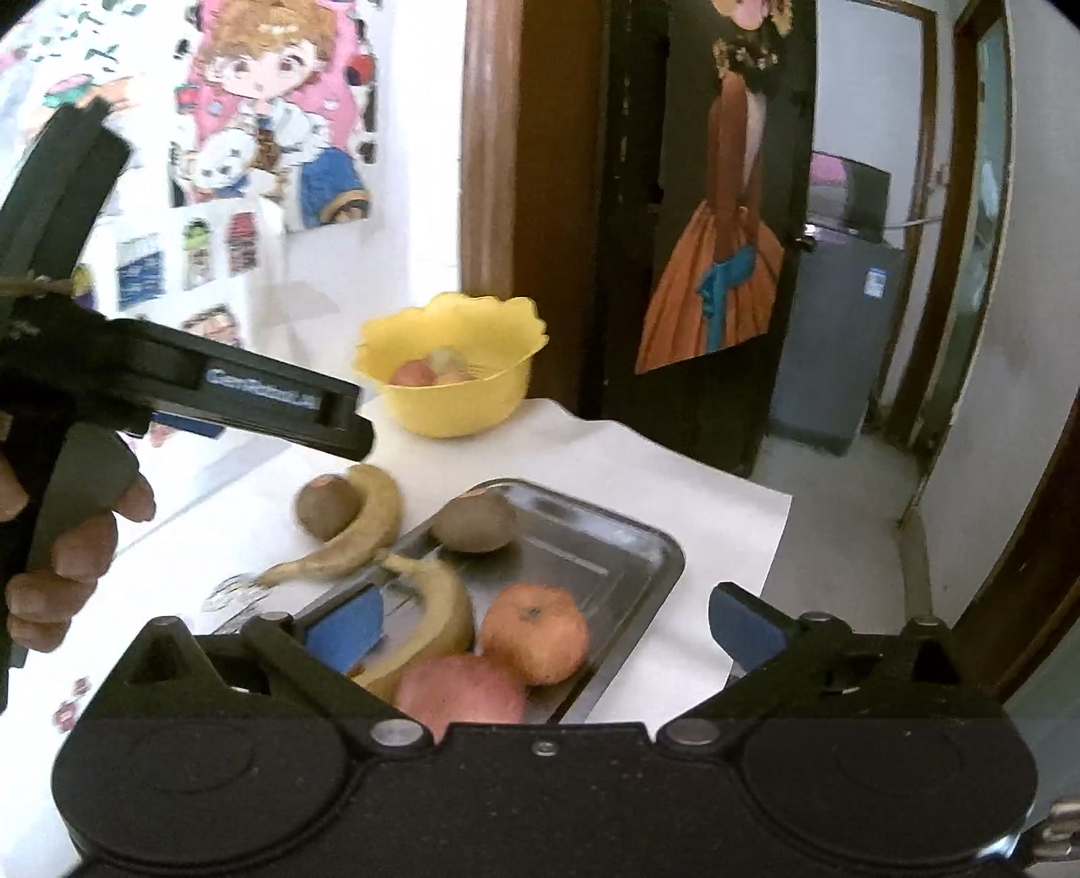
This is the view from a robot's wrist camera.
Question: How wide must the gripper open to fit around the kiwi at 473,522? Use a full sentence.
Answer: A gripper closing on the kiwi at 473,522 needs an opening of about 5 centimetres.

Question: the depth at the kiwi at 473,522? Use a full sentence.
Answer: Looking through the camera, the kiwi at 473,522 is about 38 centimetres away.

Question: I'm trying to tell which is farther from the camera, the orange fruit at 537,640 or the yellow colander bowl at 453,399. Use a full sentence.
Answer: As for the orange fruit at 537,640 and the yellow colander bowl at 453,399, the farther away is the yellow colander bowl.

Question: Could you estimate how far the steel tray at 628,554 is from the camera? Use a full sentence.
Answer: Looking through the camera, the steel tray at 628,554 is about 40 centimetres away.

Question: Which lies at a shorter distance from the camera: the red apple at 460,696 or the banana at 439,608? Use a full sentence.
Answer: Of the red apple at 460,696 and the banana at 439,608, the lower depth value goes to the red apple.

